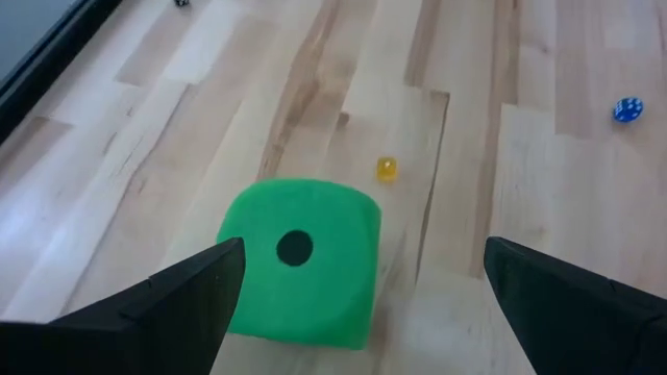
- how much further does the gripper need to advance to be level with the bright green die at <304, 222>
Report lengths in cm. Format: JSON
- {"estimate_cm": 5.1}
- how far sideways is the bright green die at <304, 222> from the tool tip
Report lengths in cm. Format: JSON Use signs: + is right.
- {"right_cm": -2.5}
